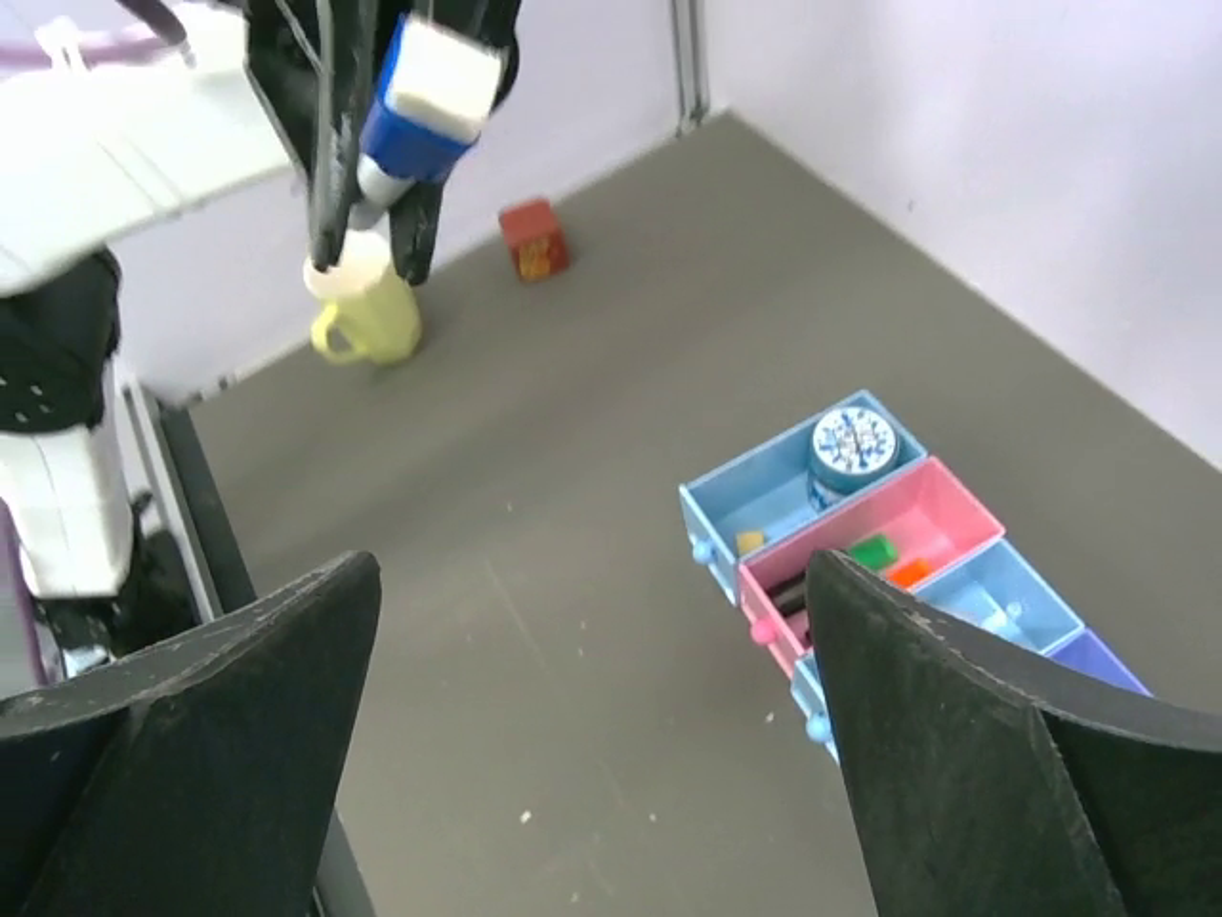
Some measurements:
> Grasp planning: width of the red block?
6 centimetres
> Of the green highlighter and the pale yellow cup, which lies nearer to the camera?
the green highlighter
